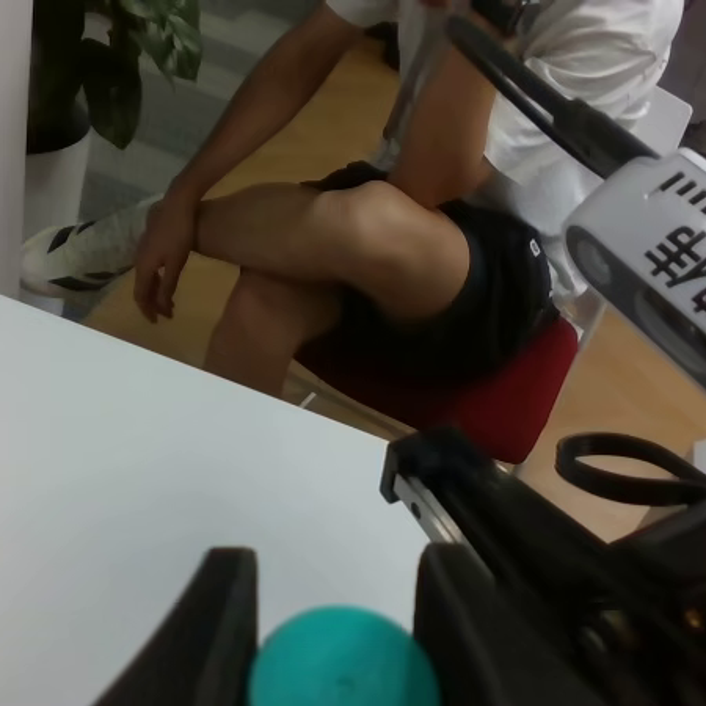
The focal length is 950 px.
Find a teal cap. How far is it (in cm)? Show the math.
Location: (341, 691)
Edge pixels: (250, 679), (435, 679)
Span in pixels = 435 - 250 = 185 px
True span ≈ 2.0 cm
Distance from the camera = focal length · true span / span in pixels = 950 · 2.0 / 185 = 10.3 cm
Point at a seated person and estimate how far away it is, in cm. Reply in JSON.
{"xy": [427, 237], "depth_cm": 100.3}
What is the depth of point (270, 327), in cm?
114.7
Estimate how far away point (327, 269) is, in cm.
102.7
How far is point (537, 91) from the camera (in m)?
0.188
